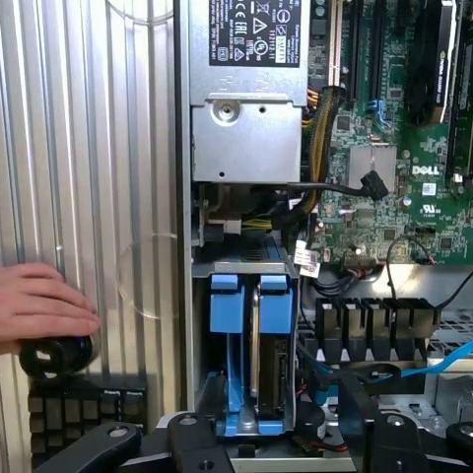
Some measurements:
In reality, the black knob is 1.5 inches wide.
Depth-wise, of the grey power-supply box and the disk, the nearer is the grey power-supply box.
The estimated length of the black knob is 2.8 inches.
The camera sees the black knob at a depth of 14.8 inches.
